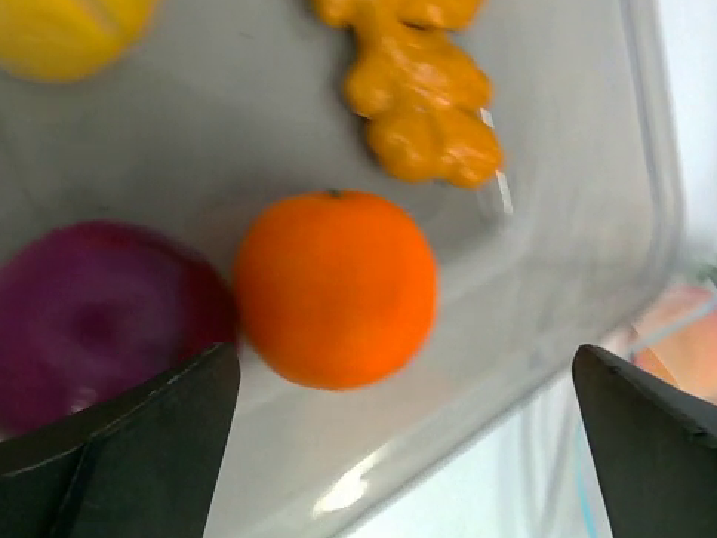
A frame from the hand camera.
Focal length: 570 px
Does moving the bag @ (711, 343) to the image centre require increasing its x-coordinate?
Answer: No.
If the camera rolled a full turn around its lens axis, which side of the image would the bag @ (711, 343) be on, right or left?
Answer: Right.
